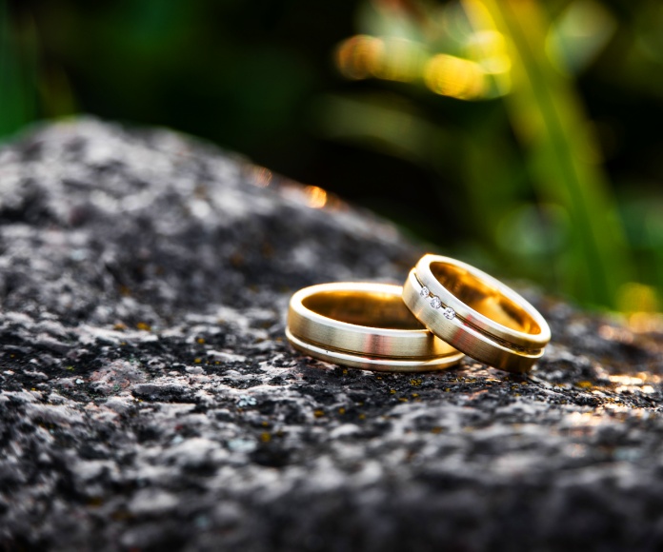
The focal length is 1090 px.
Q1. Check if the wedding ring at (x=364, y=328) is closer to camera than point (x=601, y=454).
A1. No

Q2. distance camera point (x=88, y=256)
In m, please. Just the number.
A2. 0.150

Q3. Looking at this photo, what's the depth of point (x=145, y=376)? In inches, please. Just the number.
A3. 5.1

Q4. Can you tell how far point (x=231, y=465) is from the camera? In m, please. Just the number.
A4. 0.113

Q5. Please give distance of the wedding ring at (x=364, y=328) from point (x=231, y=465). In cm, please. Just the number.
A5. 2.8

